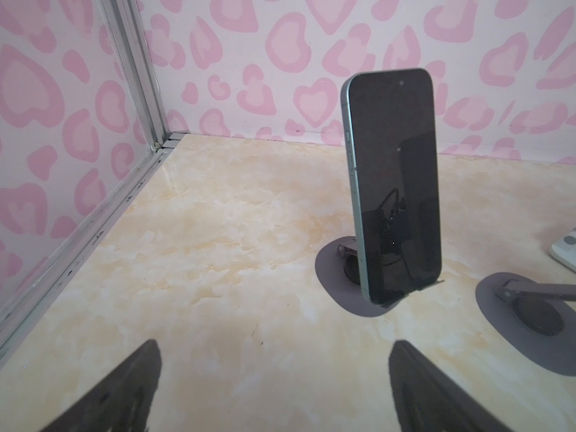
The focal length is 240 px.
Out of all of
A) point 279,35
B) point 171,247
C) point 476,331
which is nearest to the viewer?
point 476,331

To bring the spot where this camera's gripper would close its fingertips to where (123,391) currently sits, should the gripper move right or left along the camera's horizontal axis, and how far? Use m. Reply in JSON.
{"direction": "left", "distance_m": 0.043}

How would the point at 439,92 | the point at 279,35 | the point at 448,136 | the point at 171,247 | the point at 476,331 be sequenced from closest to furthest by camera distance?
the point at 476,331 < the point at 171,247 < the point at 279,35 < the point at 439,92 < the point at 448,136

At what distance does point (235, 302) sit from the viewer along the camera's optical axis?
21.5 cm

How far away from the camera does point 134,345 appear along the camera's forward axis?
184 mm

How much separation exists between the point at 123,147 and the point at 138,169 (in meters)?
0.04

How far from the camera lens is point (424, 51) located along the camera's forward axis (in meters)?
0.36

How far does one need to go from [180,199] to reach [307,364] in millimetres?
231

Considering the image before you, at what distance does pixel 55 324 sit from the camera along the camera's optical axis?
0.19 metres

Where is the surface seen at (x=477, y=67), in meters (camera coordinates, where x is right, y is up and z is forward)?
(0.281, 0.207, 0.374)

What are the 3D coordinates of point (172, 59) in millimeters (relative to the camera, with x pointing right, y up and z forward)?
(-191, 243, 389)

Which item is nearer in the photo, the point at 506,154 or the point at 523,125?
the point at 523,125

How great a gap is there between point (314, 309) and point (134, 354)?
159mm

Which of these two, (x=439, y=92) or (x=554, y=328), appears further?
(x=439, y=92)

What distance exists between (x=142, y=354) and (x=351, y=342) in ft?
0.54

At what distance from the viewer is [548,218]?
1.059 ft

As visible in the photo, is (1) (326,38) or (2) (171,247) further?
(1) (326,38)

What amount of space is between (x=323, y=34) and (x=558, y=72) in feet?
1.13

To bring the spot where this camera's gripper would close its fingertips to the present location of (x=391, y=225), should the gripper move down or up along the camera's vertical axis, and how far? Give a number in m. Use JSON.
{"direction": "up", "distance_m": 0.044}

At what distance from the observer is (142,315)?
201mm

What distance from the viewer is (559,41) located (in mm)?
349

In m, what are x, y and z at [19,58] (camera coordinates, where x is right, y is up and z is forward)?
(-0.277, 0.153, 0.233)

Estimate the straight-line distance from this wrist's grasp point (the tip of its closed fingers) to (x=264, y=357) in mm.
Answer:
105

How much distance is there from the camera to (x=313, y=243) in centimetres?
26.7

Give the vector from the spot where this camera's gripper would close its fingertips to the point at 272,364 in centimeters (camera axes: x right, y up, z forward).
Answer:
(-0.7, -5.5, 8.7)

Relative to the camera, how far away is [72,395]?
0.16 meters

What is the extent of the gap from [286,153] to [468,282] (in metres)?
0.28
